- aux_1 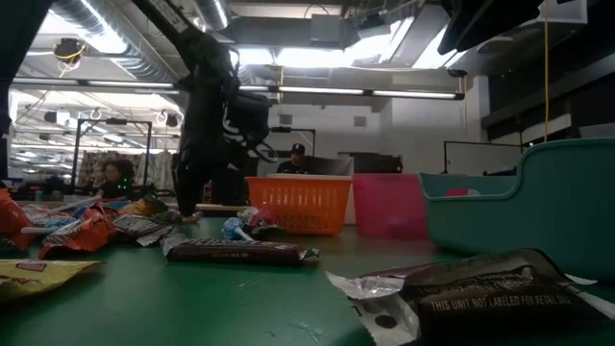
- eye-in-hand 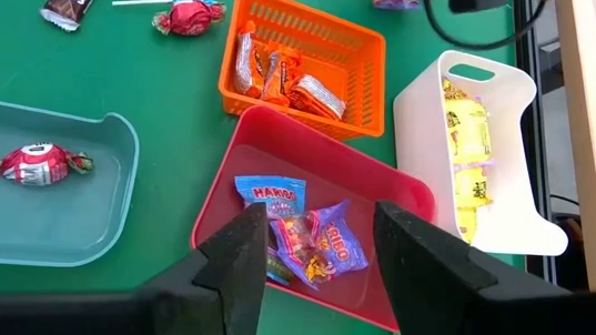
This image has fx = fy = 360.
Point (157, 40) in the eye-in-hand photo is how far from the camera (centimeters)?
32.9
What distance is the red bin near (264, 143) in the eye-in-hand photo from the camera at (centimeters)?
32.6
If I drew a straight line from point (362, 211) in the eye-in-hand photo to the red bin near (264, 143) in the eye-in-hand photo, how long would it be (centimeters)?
12.1
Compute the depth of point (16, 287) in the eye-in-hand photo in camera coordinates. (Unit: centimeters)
24.2
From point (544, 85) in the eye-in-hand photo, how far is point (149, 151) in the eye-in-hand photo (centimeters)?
61.1
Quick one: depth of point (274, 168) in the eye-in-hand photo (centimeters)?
33.9
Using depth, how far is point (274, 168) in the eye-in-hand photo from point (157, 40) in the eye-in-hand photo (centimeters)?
16.2
